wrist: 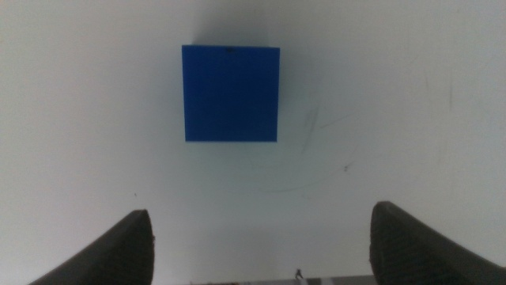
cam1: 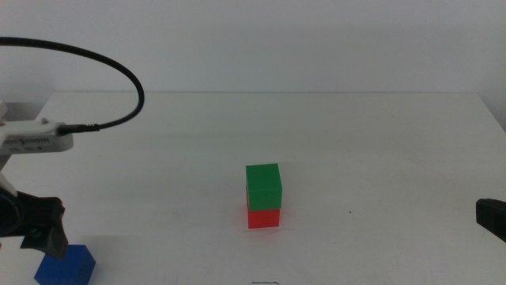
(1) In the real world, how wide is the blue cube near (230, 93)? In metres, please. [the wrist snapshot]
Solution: Approximately 0.053 metres.
